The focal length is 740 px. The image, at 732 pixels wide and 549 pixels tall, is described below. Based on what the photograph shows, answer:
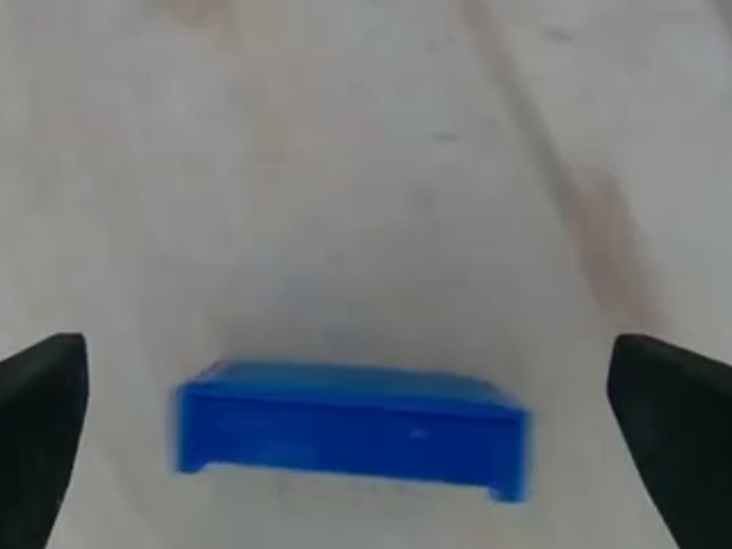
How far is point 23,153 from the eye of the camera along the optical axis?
16.1 centimetres

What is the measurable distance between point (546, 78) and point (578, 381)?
0.065 m

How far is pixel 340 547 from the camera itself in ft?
0.543

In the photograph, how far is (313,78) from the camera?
16.0 centimetres

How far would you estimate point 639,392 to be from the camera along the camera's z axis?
10.5cm

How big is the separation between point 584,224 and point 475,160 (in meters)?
0.026

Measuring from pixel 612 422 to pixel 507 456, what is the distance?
0.042m

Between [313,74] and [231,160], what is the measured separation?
0.026 meters

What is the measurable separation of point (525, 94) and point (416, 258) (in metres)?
0.042

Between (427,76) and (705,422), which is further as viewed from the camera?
(427,76)

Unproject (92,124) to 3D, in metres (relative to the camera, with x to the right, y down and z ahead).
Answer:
(-0.062, -0.034, 0.160)

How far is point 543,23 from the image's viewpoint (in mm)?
159

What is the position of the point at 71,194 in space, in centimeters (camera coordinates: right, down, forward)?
(-6.7, -1.8, 16.1)

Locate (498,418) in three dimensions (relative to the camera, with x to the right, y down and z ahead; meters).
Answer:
(0.022, 0.024, 0.131)

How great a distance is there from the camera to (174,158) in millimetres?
161

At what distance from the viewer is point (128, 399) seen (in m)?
0.164

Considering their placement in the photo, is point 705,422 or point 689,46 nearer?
point 705,422

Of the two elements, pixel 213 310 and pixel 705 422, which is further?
pixel 213 310

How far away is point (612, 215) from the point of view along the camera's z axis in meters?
0.161

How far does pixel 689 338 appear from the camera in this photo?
0.163 meters

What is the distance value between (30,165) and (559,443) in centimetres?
13.2
